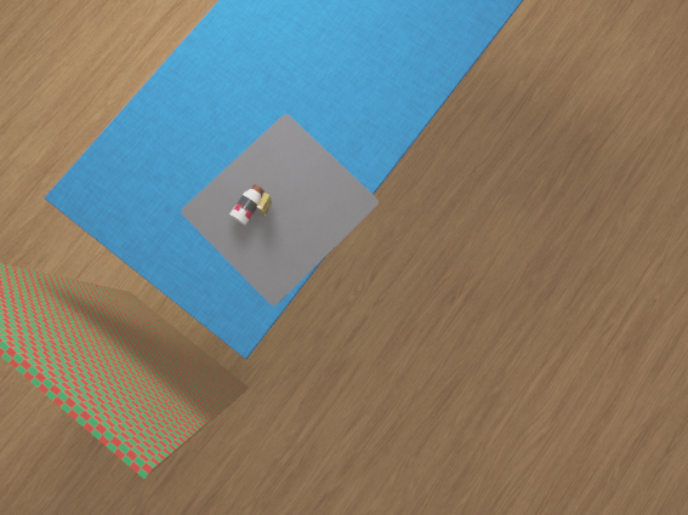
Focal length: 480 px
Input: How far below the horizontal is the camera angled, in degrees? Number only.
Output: 80
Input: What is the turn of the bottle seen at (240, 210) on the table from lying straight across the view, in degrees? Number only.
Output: 58
